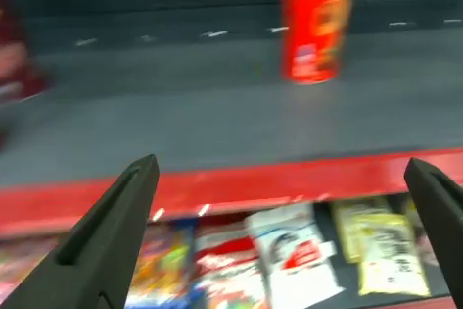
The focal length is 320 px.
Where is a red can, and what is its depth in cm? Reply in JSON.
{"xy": [315, 18], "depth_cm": 35.3}
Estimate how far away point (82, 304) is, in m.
0.069
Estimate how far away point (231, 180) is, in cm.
29.9
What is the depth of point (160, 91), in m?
0.402
